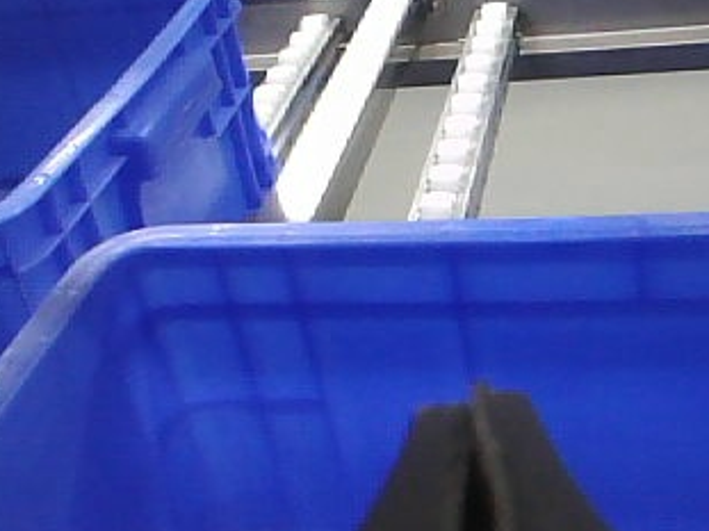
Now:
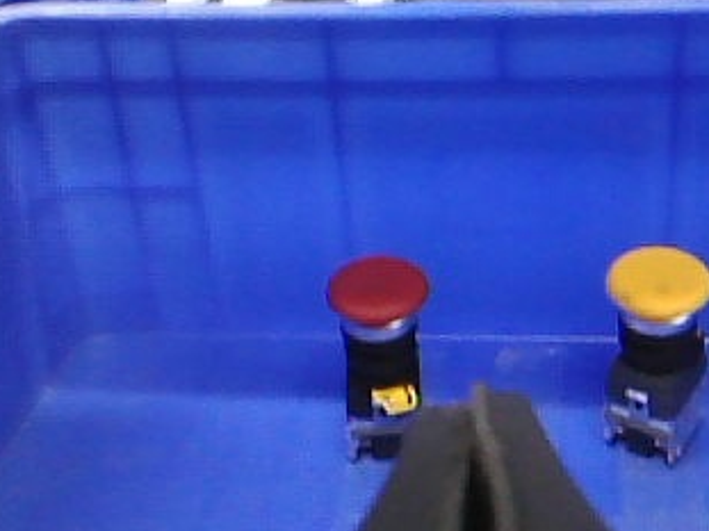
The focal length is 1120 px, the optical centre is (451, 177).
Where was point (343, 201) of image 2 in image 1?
hidden
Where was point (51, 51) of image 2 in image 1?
[168, 278]
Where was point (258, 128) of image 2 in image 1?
[384, 346]
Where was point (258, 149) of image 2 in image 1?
[386, 365]
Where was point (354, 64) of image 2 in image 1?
[481, 287]
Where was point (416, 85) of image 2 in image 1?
[549, 305]
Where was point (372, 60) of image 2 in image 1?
[502, 282]
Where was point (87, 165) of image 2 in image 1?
[212, 380]
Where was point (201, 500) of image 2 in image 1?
out of view
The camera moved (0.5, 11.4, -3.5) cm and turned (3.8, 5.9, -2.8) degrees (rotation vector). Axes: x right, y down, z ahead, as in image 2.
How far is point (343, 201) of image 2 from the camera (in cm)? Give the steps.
Same point in image 1: hidden, so can't triangulate
Estimated depth ≈ 48.3 cm
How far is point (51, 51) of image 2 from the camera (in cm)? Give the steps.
Same point in image 1: (168, 278)
Lens distortion: small
Without the rotation = (168, 278) rotated by (-3.8, -5.9, 2.8) degrees = (32, 341)
Shift in y = 341 − 51 = 290 px
Pixels from centre = 341 − 177 = 164 px
Depth = (focal length × move down − pixels from centre × move ahead) / shift = (1120 × 11.4 − 164 × (-3.5)) / 290 = (12768 − (-574)) / 290 = 13342 / 290 = 46.0 cm
